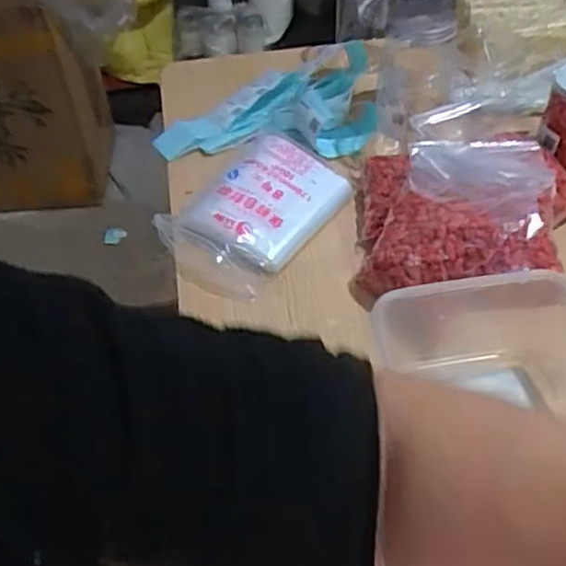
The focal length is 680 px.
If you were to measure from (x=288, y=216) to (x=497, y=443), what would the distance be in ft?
2.278

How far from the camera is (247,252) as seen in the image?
33.97 inches

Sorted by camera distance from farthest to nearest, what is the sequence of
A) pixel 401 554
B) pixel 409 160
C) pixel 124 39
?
pixel 124 39
pixel 409 160
pixel 401 554

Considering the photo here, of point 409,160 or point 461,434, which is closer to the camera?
point 461,434

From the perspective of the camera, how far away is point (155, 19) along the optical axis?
8.620 ft

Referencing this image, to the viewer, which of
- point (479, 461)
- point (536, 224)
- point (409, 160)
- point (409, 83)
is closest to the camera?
point (479, 461)

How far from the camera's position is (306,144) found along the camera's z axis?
40.28 inches

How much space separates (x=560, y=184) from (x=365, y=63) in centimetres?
45.3

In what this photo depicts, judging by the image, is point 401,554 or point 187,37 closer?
point 401,554

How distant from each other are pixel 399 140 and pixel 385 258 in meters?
0.261

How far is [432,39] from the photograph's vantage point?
3.046ft

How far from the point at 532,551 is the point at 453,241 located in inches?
21.95

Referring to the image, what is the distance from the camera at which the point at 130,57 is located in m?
2.544

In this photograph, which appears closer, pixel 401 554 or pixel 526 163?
pixel 401 554

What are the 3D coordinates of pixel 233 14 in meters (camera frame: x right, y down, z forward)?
(-0.199, -1.082, 2.760)

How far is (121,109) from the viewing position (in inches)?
107.46

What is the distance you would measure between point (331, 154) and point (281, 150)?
146 mm

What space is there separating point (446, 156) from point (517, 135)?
4.37 inches

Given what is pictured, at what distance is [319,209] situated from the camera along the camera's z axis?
896mm

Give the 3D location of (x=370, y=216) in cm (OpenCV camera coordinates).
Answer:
(11.2, -8.5, 87.2)

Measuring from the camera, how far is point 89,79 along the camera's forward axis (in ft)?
7.578

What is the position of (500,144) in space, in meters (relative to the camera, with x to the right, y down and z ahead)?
(0.279, -0.177, 0.869)

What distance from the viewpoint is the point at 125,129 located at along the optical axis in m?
2.726
